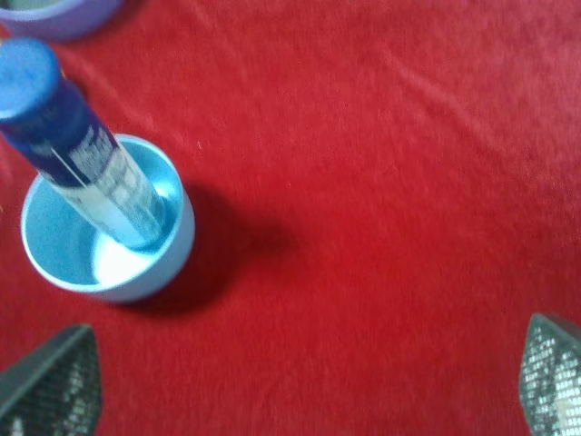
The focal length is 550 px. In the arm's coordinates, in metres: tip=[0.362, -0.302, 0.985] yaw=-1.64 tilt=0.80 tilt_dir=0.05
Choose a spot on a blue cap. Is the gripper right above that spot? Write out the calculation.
Blue cap: at (29, 64)
Spot straight below the gripper: (342, 422)
Gap right in the picture ≈ -0.142 m
Gap up in the picture ≈ 0.160 m
Picture right, in the arm's axes = (cos(yaw), sin(yaw)) = (cos(-1.64), sin(-1.64)) = (-0.069, -0.998)
Picture up, in the arm's axes = (-sin(yaw), cos(yaw)) = (0.998, -0.069)
Move = gap right × picture right + gap up × picture up = -0.142 × (-0.069, -0.998) + 0.160 × (0.998, -0.069) = (0.169, 0.131) m
Goal = tip + move = (0.362, -0.302) + (0.169, 0.131) = (0.531, -0.171) m
Length of the move = √(0.169² + 0.131²) = 0.214 m
Lined up (within 0.02 m)? 0.214 ≥ 0.02, so no
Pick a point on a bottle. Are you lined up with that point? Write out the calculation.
Bottle: at (49, 123)
Spot straight below the gripper: (342, 422)
Gap right in the picture ≈ -0.137 m
Gap up in the picture ≈ 0.136 m
Picture right, in the arm's axes = (cos(yaw), sin(yaw)) = (cos(-1.64), sin(-1.64)) = (-0.069, -0.998)
Picture up, in the arm's axes = (-sin(yaw), cos(yaw)) = (0.998, -0.069)
Move = gap right × picture right + gap up × picture up = -0.137 × (-0.069, -0.998) + 0.136 × (0.998, -0.069) = (0.145, 0.127) m
Goal = tip + move = (0.362, -0.302) + (0.145, 0.127) = (0.507, -0.175) m
Length of the move = √(0.145² + 0.127²) = 0.193 m
Lined up (within 0.02 m)? 0.193 ≥ 0.02, so no
